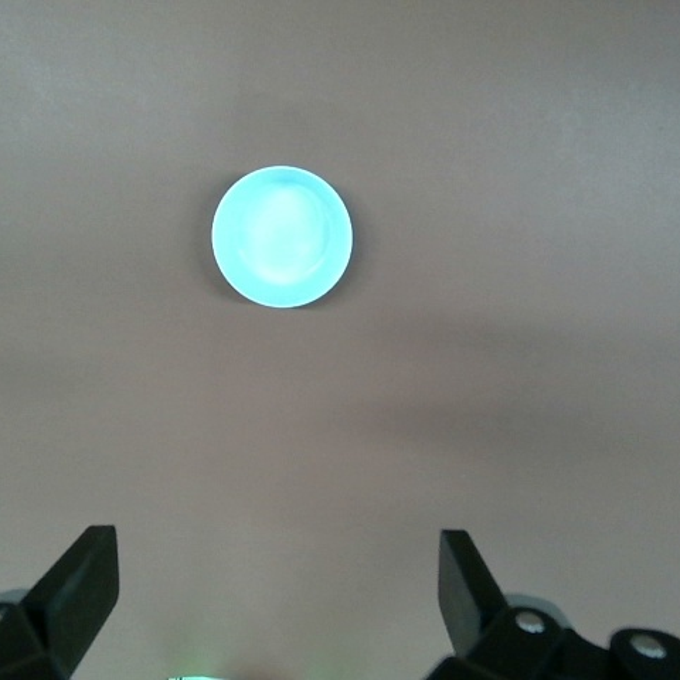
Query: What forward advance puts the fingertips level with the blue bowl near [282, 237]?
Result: ~14.2 in
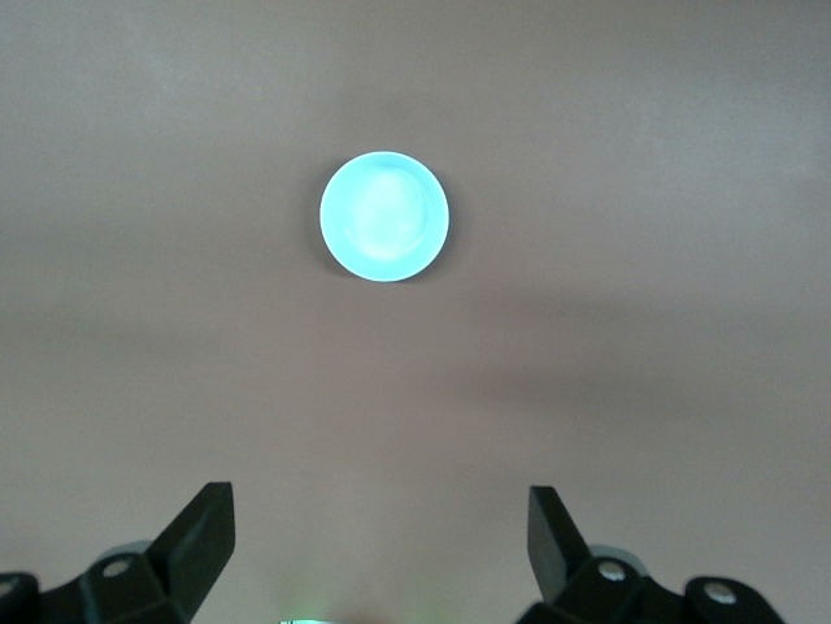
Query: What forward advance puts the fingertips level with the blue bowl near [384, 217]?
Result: ~14.2 in
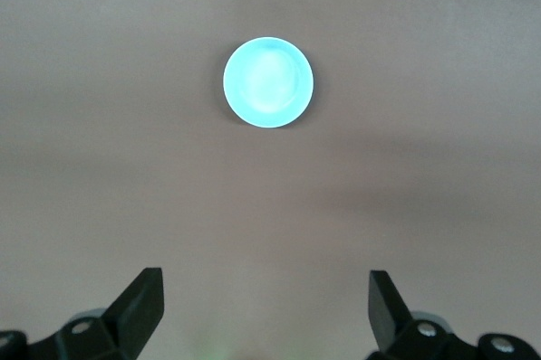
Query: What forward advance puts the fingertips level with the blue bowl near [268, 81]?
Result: ~14.2 in
